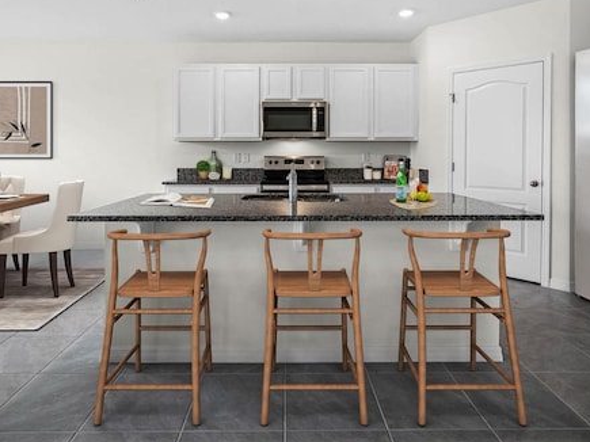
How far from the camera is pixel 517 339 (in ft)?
10.7

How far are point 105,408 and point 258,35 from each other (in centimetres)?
453

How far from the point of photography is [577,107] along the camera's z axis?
4049 mm

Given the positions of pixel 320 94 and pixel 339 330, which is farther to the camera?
pixel 320 94

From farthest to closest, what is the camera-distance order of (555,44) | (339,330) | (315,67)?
(315,67) → (555,44) → (339,330)

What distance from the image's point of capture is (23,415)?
2.22 metres

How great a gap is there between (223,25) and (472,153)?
9.26 ft

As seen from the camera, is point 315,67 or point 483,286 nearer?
point 483,286

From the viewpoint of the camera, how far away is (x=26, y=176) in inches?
242

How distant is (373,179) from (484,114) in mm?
1395

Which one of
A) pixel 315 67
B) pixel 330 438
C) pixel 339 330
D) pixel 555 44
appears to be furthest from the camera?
pixel 315 67

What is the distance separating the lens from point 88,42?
5996mm

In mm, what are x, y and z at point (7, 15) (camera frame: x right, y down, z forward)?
(-2785, -1990, 4925)

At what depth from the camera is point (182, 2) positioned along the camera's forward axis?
4.53 metres

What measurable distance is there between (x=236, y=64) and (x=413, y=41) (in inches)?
80.5

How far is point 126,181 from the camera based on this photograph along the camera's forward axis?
617 centimetres

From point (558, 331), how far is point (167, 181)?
14.2 feet

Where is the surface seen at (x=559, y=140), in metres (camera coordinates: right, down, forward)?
(2.27, -0.70, 4.52)

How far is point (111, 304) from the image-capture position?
2.23 metres

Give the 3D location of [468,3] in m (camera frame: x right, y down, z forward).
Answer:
(1.53, -1.93, 4.62)

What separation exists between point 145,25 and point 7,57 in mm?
1984

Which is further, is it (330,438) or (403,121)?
(403,121)

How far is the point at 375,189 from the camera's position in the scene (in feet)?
18.6
